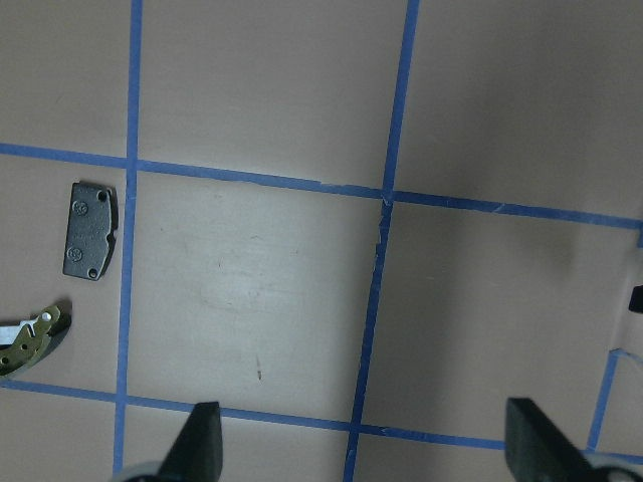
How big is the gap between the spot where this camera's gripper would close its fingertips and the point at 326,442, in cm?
35.2

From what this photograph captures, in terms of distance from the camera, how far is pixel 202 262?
1.475 feet

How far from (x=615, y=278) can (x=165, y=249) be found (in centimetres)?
43.0

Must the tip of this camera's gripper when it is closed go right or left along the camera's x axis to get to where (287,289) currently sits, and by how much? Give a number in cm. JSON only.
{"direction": "left", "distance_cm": 4.8}

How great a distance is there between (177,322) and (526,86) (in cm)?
39.4

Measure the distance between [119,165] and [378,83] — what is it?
0.821ft

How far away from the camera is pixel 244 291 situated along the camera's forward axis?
0.454 meters

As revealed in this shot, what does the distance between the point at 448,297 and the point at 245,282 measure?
196 mm

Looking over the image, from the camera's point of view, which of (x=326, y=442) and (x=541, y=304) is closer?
(x=541, y=304)

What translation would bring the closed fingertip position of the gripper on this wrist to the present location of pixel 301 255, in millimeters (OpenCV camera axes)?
(-34, -45, 285)

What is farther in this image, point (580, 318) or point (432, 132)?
point (580, 318)

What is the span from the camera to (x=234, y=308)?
45.7 cm

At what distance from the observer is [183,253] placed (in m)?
0.448

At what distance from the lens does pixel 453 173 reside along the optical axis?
0.428 meters

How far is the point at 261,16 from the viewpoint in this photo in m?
0.408

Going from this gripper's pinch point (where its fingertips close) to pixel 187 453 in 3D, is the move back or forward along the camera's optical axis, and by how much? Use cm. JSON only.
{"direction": "back", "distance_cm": 4.6}

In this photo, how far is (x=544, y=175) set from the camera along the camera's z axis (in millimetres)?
426

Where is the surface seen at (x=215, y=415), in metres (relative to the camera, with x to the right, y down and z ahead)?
(-0.032, 0.051, 0.138)

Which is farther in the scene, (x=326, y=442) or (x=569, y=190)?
(x=326, y=442)

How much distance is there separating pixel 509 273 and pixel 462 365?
0.101 meters

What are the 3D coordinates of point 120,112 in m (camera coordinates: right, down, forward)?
(-0.187, -0.119, 0.426)

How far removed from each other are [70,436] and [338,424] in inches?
11.03

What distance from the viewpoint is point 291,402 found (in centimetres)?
47.3

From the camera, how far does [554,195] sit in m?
0.429

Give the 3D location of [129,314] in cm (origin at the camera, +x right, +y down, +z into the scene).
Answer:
(-19.3, 7.1, 46.1)
